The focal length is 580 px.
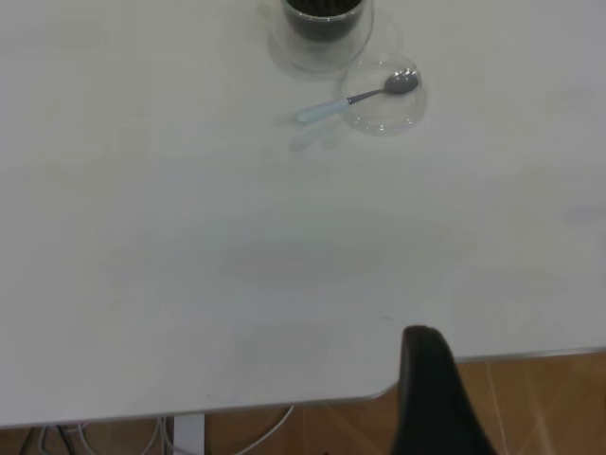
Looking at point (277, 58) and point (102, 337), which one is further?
point (277, 58)

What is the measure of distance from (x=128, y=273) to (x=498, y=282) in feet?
1.042

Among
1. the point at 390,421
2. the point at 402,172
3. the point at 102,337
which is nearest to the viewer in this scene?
the point at 102,337

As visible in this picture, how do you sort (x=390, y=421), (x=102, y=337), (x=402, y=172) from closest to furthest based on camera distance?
(x=102, y=337), (x=402, y=172), (x=390, y=421)

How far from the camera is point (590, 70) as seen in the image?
59.4 centimetres

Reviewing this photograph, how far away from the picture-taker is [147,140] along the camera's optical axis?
555 mm

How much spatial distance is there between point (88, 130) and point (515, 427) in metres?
1.052

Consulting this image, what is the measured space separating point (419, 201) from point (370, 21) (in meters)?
0.216

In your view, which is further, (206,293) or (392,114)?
(392,114)

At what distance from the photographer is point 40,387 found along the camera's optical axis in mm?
460

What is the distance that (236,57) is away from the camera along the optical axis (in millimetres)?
597

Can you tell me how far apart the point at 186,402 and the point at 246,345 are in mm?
63

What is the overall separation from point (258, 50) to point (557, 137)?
1.010ft

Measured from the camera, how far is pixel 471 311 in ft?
1.604

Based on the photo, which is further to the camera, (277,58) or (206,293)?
(277,58)

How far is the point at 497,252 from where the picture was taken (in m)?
0.511

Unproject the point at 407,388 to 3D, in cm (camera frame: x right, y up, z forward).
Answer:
(1.7, -2.7, 10.0)

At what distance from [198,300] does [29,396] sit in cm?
14.7

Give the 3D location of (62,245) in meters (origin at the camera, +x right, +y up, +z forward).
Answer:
(-0.215, -0.010, 0.509)

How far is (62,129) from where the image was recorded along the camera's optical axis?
0.558 m

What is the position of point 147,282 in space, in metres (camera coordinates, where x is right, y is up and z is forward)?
(-0.138, -0.041, 0.496)

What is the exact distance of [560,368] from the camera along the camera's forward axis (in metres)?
1.274

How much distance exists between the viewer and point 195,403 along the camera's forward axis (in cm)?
45.6
